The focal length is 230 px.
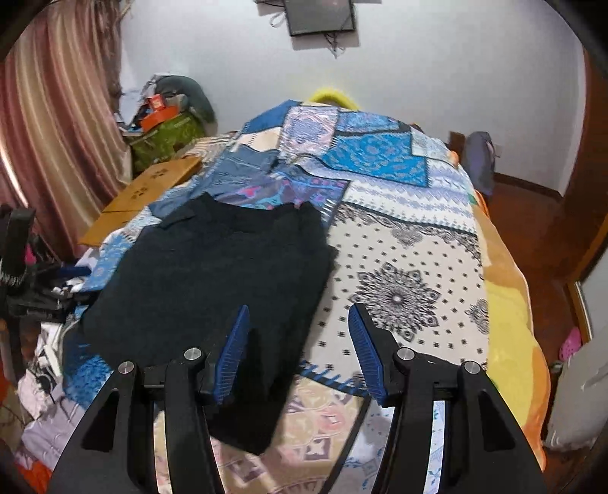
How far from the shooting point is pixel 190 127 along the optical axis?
4.803ft

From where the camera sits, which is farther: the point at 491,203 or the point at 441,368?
the point at 491,203

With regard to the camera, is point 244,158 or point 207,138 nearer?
point 244,158

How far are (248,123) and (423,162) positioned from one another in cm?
65.8

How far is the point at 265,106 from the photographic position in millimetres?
1421

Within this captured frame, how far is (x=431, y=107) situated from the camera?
1.116m

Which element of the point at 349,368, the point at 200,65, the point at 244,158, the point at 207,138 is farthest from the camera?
the point at 200,65

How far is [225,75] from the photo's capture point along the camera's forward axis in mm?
1271

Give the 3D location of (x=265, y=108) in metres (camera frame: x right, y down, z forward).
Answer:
(-0.227, -1.023, 1.433)

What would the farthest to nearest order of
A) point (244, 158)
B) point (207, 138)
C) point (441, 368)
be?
1. point (207, 138)
2. point (244, 158)
3. point (441, 368)

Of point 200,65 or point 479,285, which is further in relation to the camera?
point 200,65

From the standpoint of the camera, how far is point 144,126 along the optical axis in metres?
1.187

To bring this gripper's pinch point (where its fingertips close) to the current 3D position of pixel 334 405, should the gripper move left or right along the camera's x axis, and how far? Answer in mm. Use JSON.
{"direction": "right", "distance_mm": 26}

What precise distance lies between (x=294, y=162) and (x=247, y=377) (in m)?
0.473

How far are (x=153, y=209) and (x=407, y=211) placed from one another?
53.5 cm

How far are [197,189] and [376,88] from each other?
1300mm

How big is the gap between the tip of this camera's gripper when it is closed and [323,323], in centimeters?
9.3

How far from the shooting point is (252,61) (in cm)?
116.7

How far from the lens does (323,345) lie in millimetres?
195

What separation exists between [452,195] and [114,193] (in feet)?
6.304

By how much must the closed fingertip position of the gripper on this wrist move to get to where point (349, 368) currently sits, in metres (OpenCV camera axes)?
(0.042, 0.059, 0.046)

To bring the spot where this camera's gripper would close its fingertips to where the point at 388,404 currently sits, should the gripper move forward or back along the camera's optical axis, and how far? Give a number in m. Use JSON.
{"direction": "back", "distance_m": 0.069}

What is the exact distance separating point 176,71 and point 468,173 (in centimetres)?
222.7

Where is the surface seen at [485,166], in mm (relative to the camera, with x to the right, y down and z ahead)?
(1142, -524, 1009)

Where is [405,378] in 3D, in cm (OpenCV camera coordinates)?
(3.6, 4.2, 6.4)

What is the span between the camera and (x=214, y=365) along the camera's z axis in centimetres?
7.1

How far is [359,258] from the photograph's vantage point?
0.285 m
